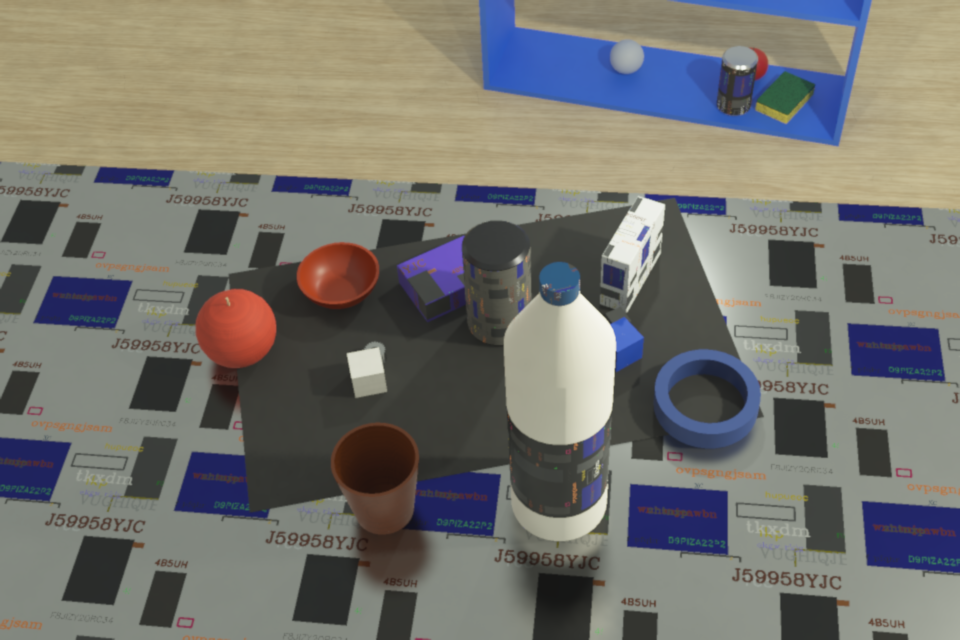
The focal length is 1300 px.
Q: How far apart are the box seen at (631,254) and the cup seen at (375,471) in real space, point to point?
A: About 0.33 m
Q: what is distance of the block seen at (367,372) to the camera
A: About 1.26 m
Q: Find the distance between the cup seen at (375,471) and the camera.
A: About 1.20 m
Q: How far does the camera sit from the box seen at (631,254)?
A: About 1.29 m
